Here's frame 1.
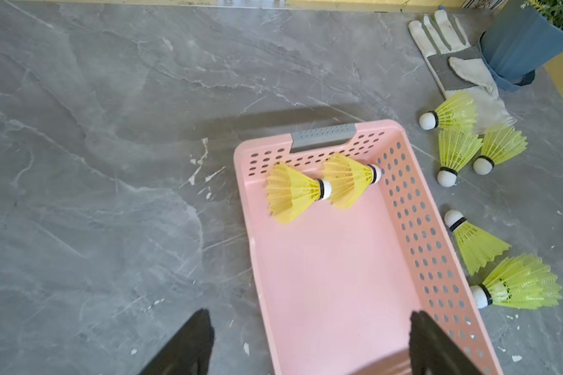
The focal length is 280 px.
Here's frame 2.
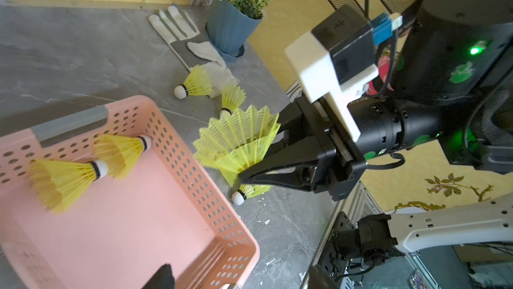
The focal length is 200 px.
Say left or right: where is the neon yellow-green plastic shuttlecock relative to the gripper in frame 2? Left
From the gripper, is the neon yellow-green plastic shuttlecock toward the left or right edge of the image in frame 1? Right
